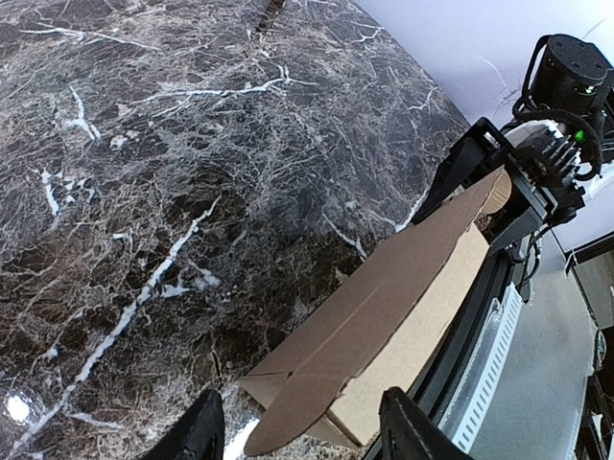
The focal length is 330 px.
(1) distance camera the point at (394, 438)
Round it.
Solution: 0.08 m
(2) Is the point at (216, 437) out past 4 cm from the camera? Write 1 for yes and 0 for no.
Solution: 1
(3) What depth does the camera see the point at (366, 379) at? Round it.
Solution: 0.14 m
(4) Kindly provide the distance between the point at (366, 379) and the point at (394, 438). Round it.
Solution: 0.06 m
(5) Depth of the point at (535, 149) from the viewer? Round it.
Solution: 0.16 m
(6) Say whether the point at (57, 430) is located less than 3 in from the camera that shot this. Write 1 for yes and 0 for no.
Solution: 0
